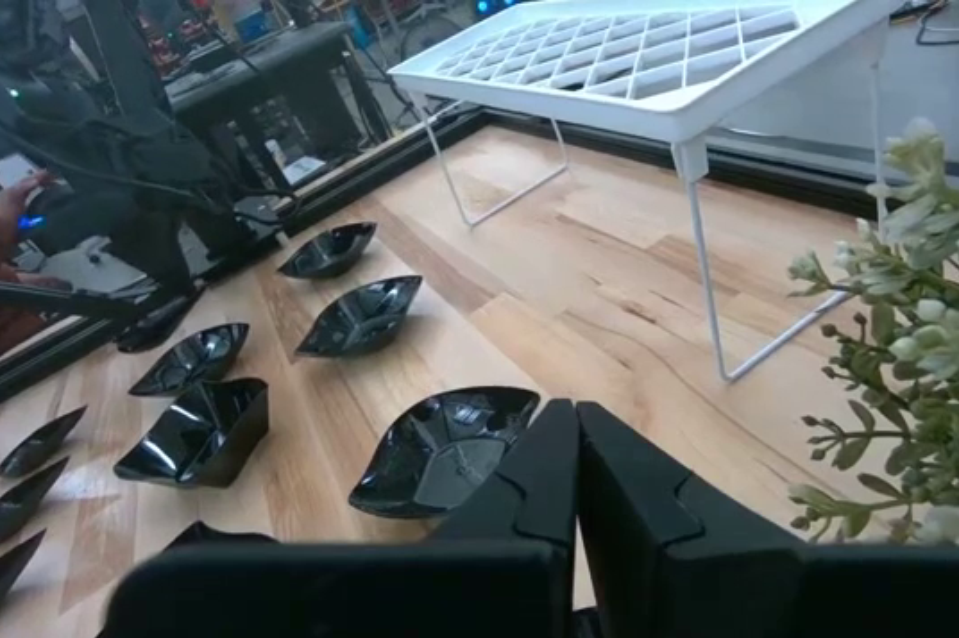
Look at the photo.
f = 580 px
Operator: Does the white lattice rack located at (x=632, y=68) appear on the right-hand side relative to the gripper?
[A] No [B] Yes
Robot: [B] Yes
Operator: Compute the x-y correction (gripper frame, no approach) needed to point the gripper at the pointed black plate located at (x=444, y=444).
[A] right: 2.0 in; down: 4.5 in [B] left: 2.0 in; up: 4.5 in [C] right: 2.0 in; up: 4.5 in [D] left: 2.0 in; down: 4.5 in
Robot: [D] left: 2.0 in; down: 4.5 in
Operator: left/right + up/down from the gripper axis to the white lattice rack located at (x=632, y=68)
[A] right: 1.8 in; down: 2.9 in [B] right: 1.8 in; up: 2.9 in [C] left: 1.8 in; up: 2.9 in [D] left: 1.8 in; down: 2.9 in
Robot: [B] right: 1.8 in; up: 2.9 in
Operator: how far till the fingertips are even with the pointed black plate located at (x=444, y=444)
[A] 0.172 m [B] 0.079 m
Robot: [A] 0.172 m
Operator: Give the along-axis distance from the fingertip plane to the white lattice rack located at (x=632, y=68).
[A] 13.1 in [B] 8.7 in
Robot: [B] 8.7 in
